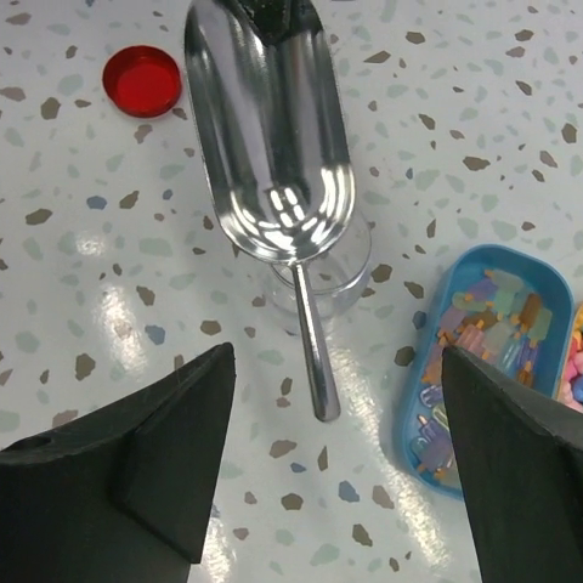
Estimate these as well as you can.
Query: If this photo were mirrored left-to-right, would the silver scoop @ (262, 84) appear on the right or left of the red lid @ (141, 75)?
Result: left
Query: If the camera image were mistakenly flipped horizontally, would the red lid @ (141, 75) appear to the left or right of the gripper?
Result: right
